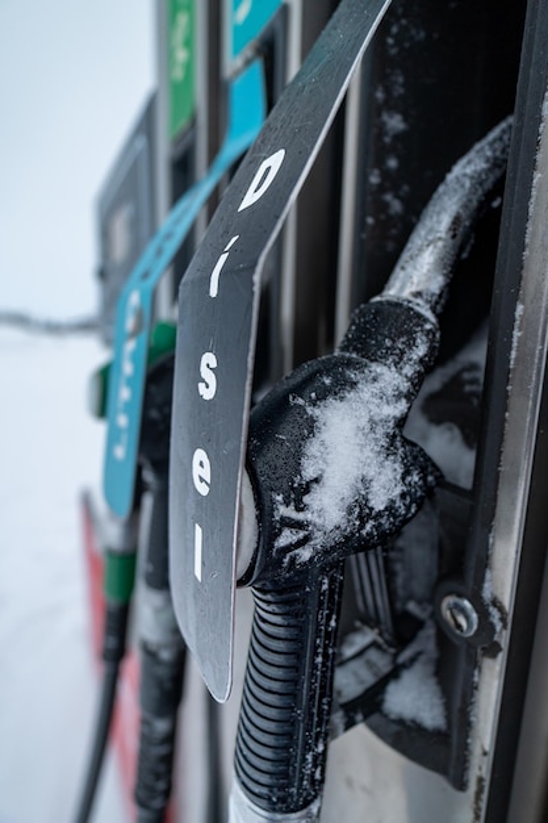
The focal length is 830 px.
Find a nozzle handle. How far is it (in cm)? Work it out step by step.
Position in the image: (288, 697)
Endpoints: (267, 818), (309, 573)
Apparent span = √((309 - 267)² + (818 - 573)²) = 249 px
True span ≈ 13.2 cm
Depth = focal length · true span / apparent span = 830 · 13.2 / 249 = 44.0 cm
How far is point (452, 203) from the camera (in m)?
0.461
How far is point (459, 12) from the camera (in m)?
0.491
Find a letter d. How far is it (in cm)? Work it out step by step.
Position in the image: (263, 179)
Endpoints: (241, 211), (284, 149)
Apparent span = √((284 - 241)² + (211 - 149)²) = 75 px
True span ≈ 3.4 cm
Depth = focal length · true span / apparent span = 830 · 3.4 / 75 = 37.6 cm
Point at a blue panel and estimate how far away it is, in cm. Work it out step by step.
Position in the image: (143, 293)
Endpoints: (108, 502), (258, 61)
Apparent span = √((258 - 108)² + (502 - 61)²) = 466 px
True span ≈ 35.5 cm
Depth = focal length · true span / apparent span = 830 · 35.5 / 466 = 63.2 cm
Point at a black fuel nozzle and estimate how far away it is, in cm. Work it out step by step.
Position in the image: (316, 529)
Endpoints: (245, 817), (379, 300)
Apparent span = √((379 - 245)² + (817 - 300)²) = 534 px
True span ≈ 27.1 cm
Depth = focal length · true span / apparent span = 830 · 27.1 / 534 = 42.1 cm
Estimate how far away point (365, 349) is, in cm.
43.3
